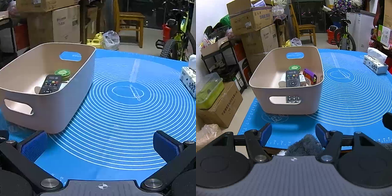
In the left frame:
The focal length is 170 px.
the beige bin seen at (x=47, y=112) z-depth (inches)	12.9
farther of the green round lid seen at (x=62, y=73) and the wooden chair seen at (x=130, y=15)	wooden chair
the blue mat seen at (x=127, y=115) camera range (inches)	17.1
depth reading for the black remote seen at (x=51, y=85) (inches)	18.1
the surface at (x=80, y=167) range from camera (inches)	12.2
distance to the surface at (x=117, y=34) minus distance to the surface at (x=48, y=112) (inches)	67.8
